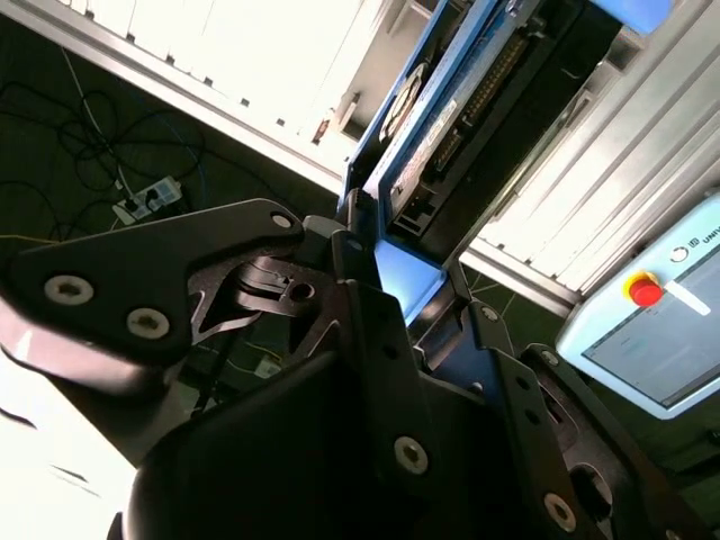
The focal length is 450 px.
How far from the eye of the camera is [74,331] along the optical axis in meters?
0.062

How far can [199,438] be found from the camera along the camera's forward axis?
60mm

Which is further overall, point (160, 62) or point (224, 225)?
point (160, 62)

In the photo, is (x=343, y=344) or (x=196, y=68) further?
(x=196, y=68)

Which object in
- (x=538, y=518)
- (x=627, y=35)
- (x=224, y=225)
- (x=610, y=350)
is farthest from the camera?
(x=610, y=350)

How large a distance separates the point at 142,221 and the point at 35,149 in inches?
14.57

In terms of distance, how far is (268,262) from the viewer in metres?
0.104

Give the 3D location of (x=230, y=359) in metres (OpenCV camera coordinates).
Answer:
(-0.498, 0.356, 1.724)

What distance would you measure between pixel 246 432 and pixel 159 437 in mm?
13

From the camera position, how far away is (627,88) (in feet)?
1.382

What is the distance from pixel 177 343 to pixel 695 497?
270.4 cm

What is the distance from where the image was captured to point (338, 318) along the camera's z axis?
9.3cm

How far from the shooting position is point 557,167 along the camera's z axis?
18.24 inches

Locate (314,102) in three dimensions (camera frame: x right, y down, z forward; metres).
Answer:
(-0.044, -0.165, 0.445)

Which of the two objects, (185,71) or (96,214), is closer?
(185,71)

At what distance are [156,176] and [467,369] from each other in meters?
1.469

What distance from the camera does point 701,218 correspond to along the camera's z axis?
44.4 cm

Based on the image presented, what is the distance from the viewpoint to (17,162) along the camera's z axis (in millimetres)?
1377

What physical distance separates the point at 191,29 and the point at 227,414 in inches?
17.75

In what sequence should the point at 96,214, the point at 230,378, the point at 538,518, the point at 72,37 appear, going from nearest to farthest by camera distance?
the point at 538,518 → the point at 72,37 → the point at 96,214 → the point at 230,378

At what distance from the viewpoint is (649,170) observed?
0.459 metres

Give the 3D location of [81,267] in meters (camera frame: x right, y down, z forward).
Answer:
(-0.044, 0.000, 0.070)

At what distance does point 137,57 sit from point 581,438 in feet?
1.599
